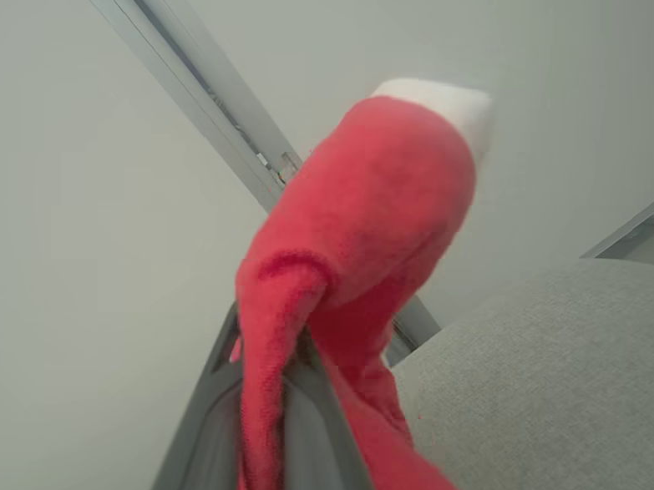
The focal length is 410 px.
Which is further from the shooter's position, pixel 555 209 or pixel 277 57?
pixel 555 209

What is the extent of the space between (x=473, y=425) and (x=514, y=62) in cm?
46.1

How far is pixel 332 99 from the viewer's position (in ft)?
1.648

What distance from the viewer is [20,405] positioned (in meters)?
0.485

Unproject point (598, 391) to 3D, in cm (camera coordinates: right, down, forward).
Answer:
(14.3, 7.8, 23.6)

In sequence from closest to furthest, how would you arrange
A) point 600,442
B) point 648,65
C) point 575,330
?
point 600,442, point 575,330, point 648,65

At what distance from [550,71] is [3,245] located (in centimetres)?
69.8

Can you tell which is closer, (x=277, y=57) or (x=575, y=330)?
(x=575, y=330)

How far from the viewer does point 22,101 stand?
40.2 cm

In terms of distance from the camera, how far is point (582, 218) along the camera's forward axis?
662 millimetres

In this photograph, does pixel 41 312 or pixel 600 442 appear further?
pixel 41 312

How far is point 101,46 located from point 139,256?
0.235 m

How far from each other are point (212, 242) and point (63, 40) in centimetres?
26.9

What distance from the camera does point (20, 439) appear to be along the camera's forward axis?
1.633 feet

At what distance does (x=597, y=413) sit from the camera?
227 millimetres

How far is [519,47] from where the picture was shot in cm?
54.6

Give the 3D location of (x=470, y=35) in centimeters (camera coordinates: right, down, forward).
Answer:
(16.4, -24.3, 52.5)

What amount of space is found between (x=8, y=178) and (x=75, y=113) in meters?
0.107

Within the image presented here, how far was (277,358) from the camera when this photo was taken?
7.1 centimetres

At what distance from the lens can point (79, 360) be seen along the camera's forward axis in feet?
1.618

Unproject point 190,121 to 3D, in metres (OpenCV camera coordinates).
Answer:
(-0.155, -0.141, 0.461)

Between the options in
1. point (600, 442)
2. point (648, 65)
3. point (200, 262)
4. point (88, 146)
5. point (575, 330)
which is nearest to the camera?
point (600, 442)

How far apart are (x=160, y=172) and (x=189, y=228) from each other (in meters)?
0.074
